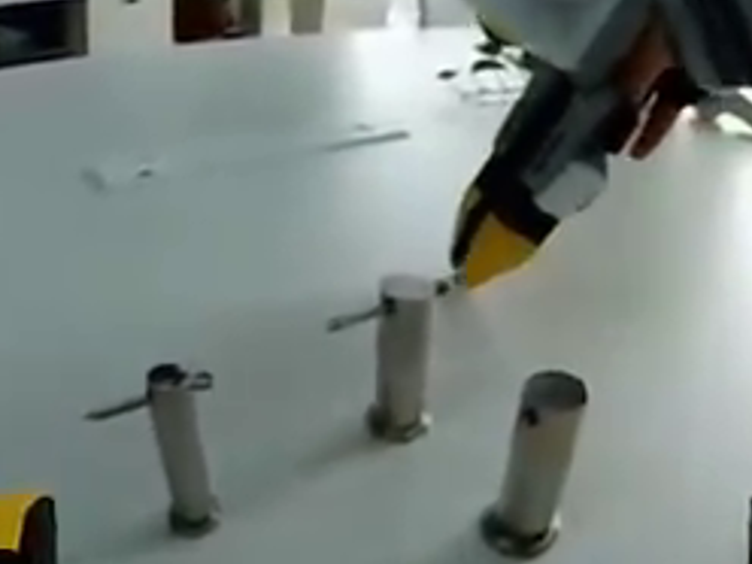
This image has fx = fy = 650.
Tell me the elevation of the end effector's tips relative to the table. 7.7 cm
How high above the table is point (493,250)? 3.4 cm
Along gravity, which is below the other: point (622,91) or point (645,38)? point (622,91)
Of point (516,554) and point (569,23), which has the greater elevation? point (569,23)
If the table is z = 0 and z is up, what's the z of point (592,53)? 14.1 cm
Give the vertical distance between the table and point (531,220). 5.4 cm
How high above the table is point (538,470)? 4.0 cm
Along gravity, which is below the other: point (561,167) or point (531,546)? point (531,546)
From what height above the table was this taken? 17.8 cm
